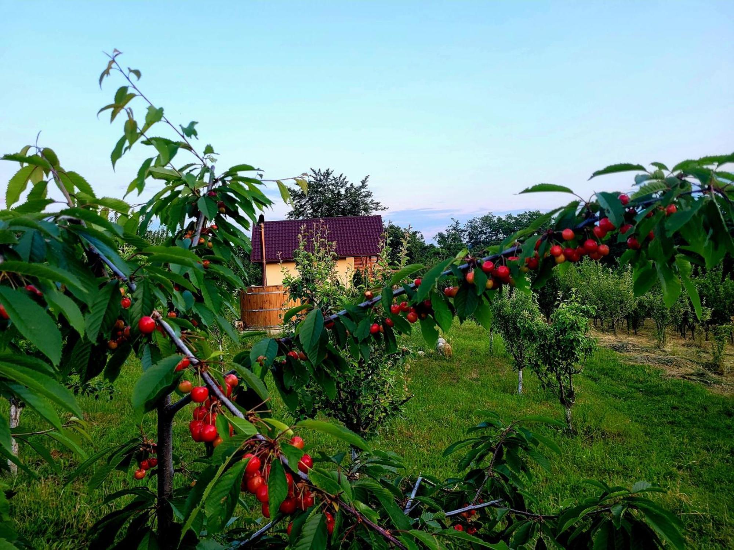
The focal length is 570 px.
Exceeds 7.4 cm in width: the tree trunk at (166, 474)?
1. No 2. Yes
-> 1.
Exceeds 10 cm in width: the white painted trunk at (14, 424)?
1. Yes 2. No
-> 2.
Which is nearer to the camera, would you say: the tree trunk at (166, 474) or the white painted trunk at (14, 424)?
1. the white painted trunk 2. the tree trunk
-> 2.
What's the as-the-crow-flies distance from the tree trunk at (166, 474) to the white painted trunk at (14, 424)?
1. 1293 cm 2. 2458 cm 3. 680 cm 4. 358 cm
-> 4.
